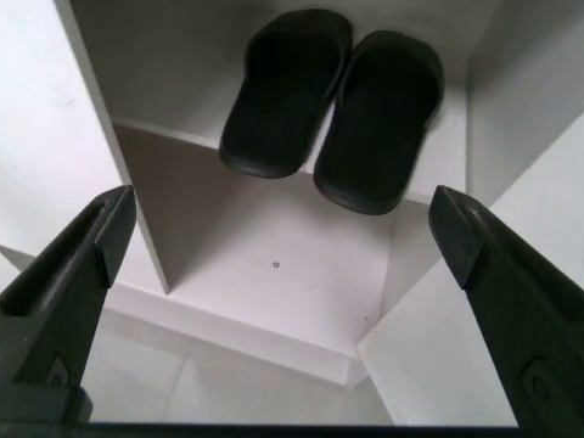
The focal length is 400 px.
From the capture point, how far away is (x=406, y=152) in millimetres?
352

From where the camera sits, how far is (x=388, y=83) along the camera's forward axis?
36.9 cm

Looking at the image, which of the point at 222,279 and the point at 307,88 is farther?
the point at 222,279

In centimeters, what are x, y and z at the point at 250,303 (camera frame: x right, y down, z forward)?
(-5.8, 11.3, 52.5)

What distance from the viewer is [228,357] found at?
636 millimetres

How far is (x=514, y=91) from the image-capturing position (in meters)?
0.280

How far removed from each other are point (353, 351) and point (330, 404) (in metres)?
0.164

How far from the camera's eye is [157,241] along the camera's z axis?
54.5 cm

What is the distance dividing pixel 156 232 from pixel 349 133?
328 millimetres

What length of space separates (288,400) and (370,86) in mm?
480

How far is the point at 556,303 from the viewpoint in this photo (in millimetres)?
86

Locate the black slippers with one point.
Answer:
(340, 111)

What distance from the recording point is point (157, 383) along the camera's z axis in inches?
23.75

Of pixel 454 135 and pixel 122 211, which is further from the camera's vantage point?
pixel 454 135

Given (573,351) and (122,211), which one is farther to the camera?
(122,211)

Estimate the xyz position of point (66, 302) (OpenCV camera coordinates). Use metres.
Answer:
(-0.048, 0.018, 0.080)

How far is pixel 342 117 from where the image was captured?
0.365 meters

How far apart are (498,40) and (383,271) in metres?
0.313
